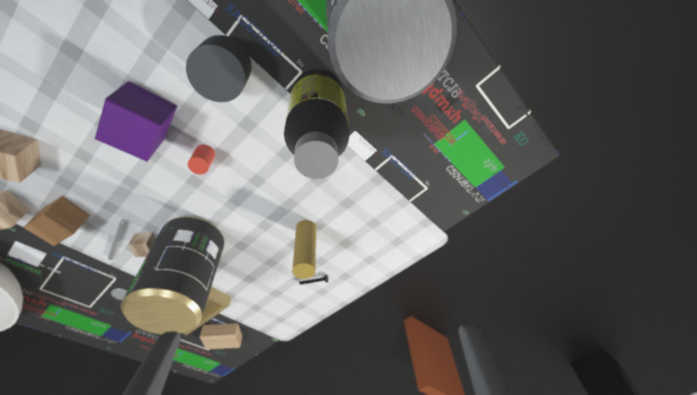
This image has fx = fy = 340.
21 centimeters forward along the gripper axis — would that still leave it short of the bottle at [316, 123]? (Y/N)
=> N
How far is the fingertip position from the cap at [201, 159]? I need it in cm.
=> 25.8 centimeters
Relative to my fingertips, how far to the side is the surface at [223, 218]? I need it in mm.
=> Left: 135 millimeters
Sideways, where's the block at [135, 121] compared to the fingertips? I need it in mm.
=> Left: 163 millimeters
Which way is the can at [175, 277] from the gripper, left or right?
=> Left
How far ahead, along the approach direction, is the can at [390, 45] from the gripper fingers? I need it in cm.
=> 13.9 centimeters
